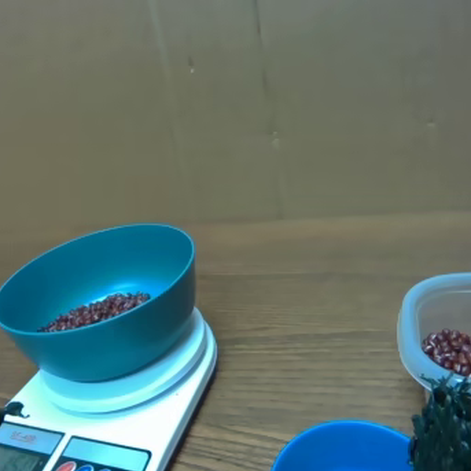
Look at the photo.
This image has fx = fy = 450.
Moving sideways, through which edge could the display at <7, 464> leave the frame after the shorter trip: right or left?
left
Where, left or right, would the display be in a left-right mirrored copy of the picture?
right
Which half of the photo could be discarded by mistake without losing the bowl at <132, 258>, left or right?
right
